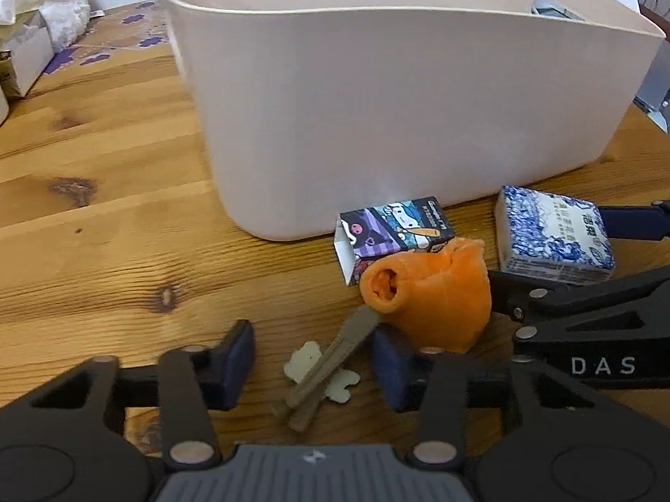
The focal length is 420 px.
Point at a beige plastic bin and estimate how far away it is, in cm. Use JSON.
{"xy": [355, 69], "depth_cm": 12.5}
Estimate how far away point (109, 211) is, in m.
0.215
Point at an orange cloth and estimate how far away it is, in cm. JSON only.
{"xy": [435, 297], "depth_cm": 14.8}
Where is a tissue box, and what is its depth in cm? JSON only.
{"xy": [552, 237], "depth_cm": 18.3}
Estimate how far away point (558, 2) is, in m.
0.257
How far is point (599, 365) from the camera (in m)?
0.096
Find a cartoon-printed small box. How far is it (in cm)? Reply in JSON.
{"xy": [373, 232], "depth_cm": 17.6}
